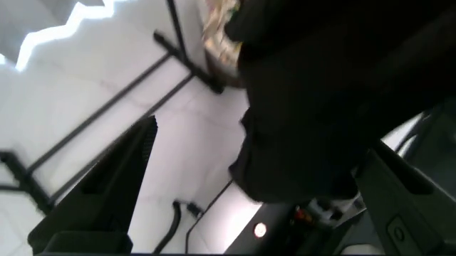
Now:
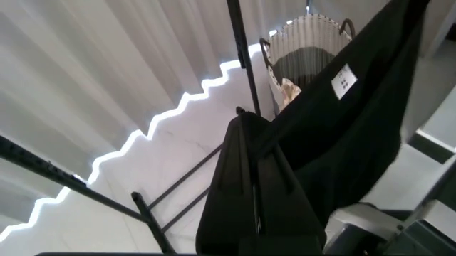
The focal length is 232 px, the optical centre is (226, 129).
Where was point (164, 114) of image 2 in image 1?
[45, 35]
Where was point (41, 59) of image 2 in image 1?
out of view
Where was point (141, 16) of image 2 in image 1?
out of view
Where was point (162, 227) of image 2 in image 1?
[49, 195]
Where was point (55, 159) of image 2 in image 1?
out of view
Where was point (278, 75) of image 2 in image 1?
out of view
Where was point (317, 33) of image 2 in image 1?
out of view
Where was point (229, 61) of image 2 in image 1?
out of view
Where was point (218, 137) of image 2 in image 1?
[129, 73]
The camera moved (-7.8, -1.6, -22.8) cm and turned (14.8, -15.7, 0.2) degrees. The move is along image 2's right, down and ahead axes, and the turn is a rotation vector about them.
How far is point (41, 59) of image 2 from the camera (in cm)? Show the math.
Same point in image 1: out of view, so can't triangulate
Estimated depth ~ 89.2 cm
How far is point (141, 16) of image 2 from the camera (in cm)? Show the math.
Same point in image 1: out of view, so can't triangulate
Estimated depth ~ 103.7 cm
